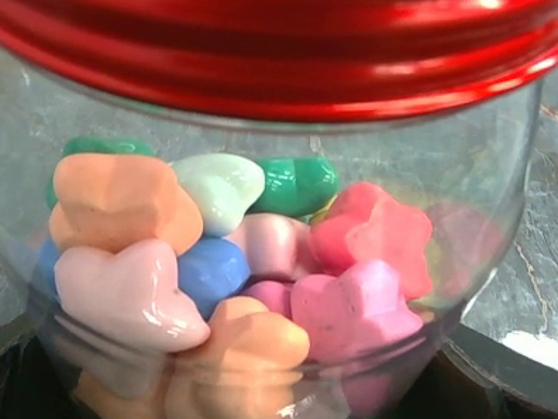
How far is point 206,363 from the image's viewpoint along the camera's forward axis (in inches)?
2.92

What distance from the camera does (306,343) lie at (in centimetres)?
7.7

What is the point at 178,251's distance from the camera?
8.2cm

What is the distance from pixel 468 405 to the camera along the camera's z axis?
3.43 inches

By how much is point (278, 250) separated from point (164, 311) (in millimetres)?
22

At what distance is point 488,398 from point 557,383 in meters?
0.012

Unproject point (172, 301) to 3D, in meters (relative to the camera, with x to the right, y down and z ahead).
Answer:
(-0.015, 0.013, 0.076)

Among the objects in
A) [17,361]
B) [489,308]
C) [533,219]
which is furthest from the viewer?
[533,219]

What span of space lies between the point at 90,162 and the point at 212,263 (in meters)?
0.024

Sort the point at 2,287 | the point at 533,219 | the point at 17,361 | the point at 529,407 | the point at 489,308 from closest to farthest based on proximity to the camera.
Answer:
the point at 529,407 < the point at 17,361 < the point at 2,287 < the point at 489,308 < the point at 533,219

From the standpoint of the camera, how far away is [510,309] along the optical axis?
0.632 ft

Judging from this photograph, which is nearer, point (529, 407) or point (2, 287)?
point (529, 407)

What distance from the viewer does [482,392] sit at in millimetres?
81

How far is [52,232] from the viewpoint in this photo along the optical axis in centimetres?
8.4

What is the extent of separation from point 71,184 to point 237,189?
0.085 ft

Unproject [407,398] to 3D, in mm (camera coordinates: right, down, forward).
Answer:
(27, 40, 118)

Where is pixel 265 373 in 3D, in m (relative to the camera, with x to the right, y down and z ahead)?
(-0.002, 0.022, 0.074)

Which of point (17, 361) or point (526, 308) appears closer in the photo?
point (17, 361)

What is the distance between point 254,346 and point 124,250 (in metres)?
0.024

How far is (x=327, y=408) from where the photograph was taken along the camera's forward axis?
0.084 meters

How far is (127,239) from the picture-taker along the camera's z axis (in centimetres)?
8.1

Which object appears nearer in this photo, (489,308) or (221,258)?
(221,258)

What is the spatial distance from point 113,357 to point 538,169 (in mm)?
218
